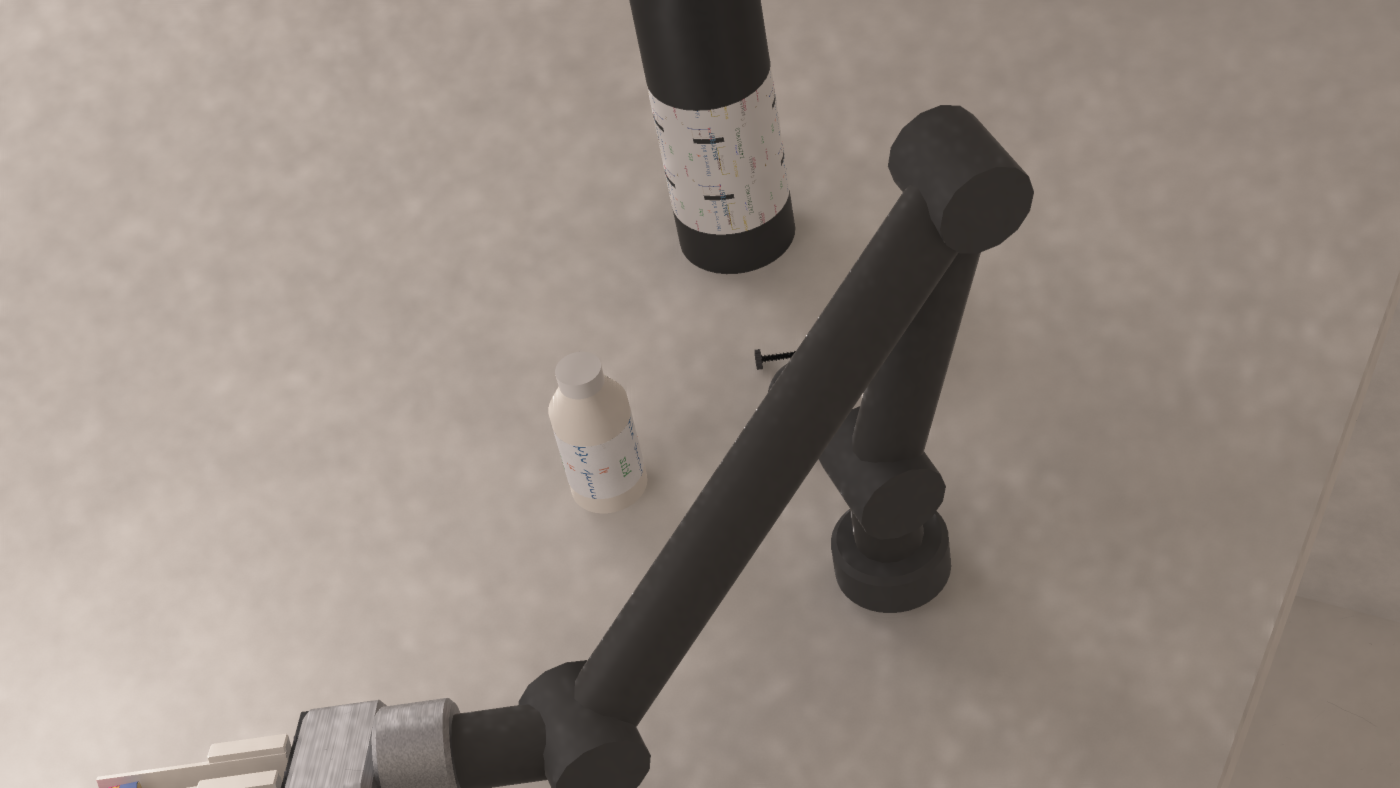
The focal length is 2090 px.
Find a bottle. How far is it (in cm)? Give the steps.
Pixel: (596, 436)
Edges: (557, 442), (633, 421)
Span in pixels = sqrt((633 - 557)^2 + (442 - 421)^2) = 79 px
Real span: about 5.1 cm
Distance = focal length * real span / span in pixels = 2090 * 5.1 / 79 = 134.9 cm
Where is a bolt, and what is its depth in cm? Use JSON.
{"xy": [770, 357], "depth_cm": 146.7}
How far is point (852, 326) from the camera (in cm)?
111.9
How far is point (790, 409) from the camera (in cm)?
112.4
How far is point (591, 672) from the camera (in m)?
1.145
